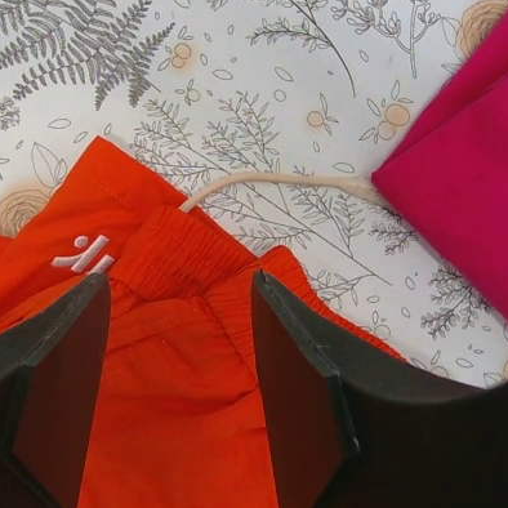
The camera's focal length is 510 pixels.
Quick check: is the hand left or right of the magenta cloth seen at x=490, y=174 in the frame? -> Left
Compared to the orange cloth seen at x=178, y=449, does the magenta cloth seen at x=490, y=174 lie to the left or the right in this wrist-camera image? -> Right
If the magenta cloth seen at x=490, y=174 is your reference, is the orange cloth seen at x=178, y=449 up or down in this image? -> Down
